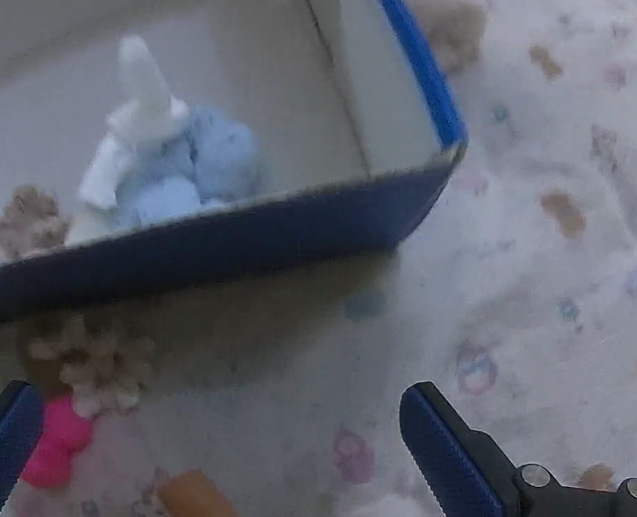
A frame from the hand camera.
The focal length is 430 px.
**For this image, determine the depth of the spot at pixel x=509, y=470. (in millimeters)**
Close to 74 millimeters.

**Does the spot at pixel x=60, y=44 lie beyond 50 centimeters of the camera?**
nope

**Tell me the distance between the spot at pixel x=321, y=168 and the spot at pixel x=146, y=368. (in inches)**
The distance is about 5.4 inches.

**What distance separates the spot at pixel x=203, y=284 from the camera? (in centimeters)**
20.7 centimeters, roughly.

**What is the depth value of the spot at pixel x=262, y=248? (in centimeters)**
Its depth is about 14.8 centimeters.

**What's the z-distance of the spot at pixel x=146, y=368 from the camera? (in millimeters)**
It's roughly 195 millimeters from the lens.

